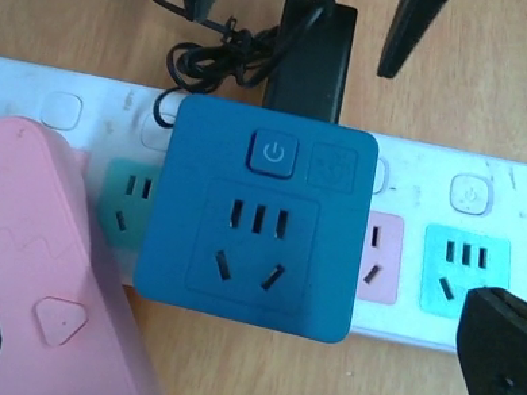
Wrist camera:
Q: More than 0.1 metres wide: is that true of the blue adapter cube? Yes or no?
A: no
Q: From this vantage point, how far off is the blue adapter cube (m)?
A: 0.143
